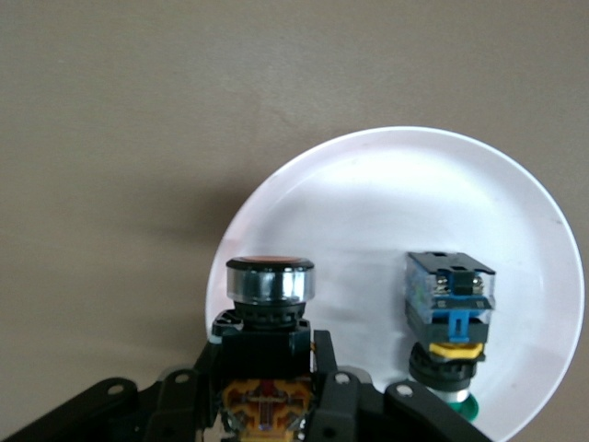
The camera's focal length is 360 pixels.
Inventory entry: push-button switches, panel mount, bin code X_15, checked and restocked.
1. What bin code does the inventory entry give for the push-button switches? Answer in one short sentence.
The bin code is X_15.
2. Calculate the distance from point 17,213 to the orange switch at 270,295. In centimeters, please.
Around 15.1 centimeters
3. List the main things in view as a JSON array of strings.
["white plate", "push-button switch with a green cap", "push-button switch with an orange cap", "black gripper fingers"]
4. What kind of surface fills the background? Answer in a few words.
A plain brownish-tan surface
5. What depth does the camera see the spot at 414,203 at in centimeters?
Around 17.7 centimeters
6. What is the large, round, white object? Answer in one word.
Plate
